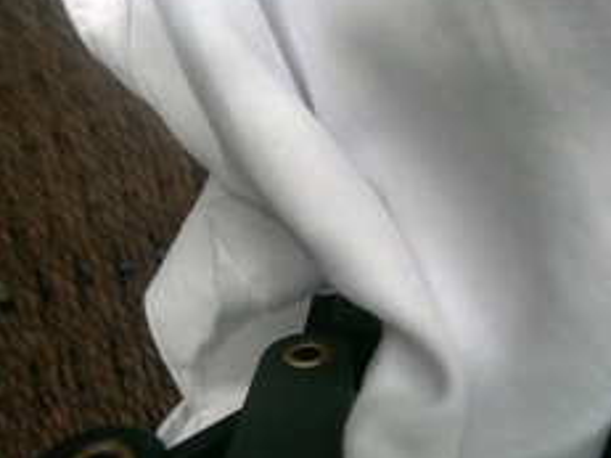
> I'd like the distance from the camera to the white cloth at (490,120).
6.2 cm.
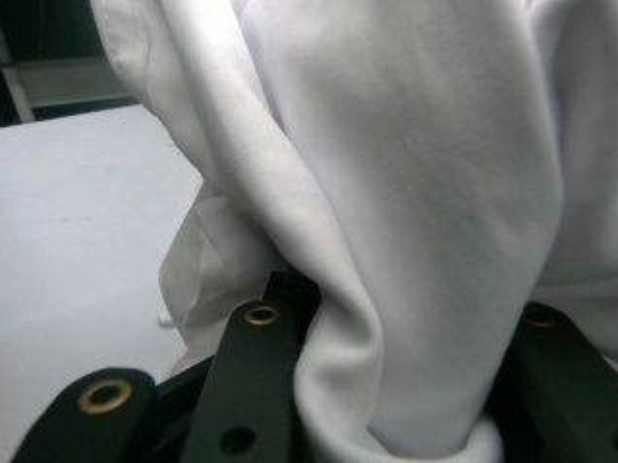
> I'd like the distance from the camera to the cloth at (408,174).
6.4 cm.
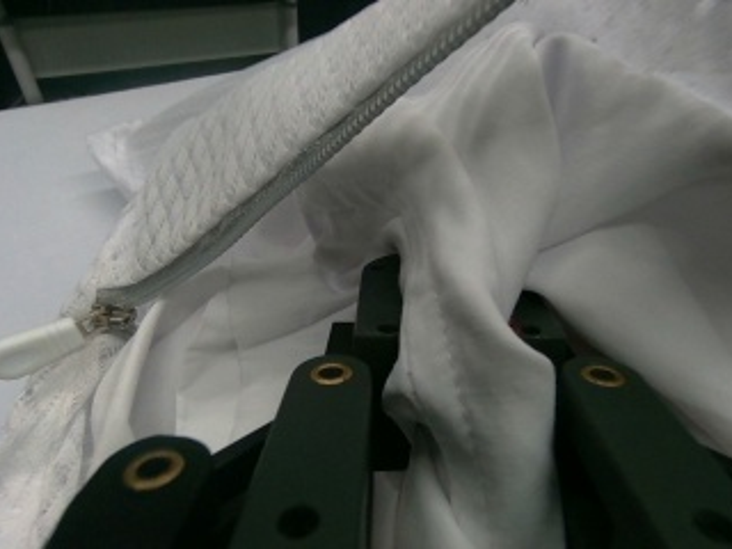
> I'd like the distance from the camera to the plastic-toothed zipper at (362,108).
9.1 cm.
